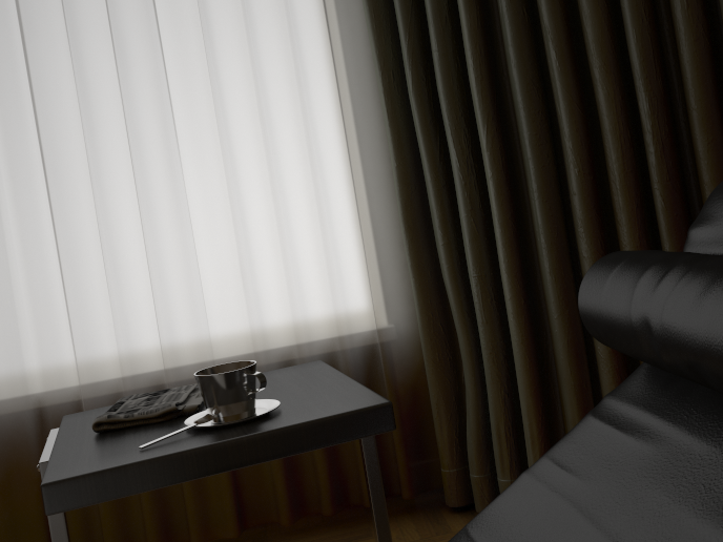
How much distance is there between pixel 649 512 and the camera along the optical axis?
911 millimetres

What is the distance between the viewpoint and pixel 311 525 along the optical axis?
8.28 ft

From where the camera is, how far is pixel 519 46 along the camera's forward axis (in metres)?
2.03

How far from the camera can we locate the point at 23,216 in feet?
7.71

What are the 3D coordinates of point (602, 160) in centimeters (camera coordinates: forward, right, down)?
(205, 54, -25)

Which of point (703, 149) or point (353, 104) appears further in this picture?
point (353, 104)

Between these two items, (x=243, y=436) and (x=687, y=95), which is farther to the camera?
(x=687, y=95)

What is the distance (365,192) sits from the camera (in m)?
2.41

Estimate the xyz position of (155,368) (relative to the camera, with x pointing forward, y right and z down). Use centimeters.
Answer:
(243, -52, 24)

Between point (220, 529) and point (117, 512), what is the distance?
258 mm

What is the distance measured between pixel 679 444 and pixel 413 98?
1.42 metres

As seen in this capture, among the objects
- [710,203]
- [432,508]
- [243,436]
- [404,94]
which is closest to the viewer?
[710,203]

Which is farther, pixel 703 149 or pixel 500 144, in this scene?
pixel 500 144

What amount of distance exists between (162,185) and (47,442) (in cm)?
86

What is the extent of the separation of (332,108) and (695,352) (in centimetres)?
170

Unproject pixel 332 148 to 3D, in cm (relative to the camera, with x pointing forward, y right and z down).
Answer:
(244, -8, -32)

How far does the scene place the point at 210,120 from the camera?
7.86 feet

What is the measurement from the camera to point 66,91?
2.35 metres

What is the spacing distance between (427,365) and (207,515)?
2.20ft

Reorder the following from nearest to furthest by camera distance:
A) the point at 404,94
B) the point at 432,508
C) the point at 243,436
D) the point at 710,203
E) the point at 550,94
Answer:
the point at 710,203 < the point at 243,436 < the point at 550,94 < the point at 404,94 < the point at 432,508

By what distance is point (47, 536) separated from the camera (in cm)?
240

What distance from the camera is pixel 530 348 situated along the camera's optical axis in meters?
2.13

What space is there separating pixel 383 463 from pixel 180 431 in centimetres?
116
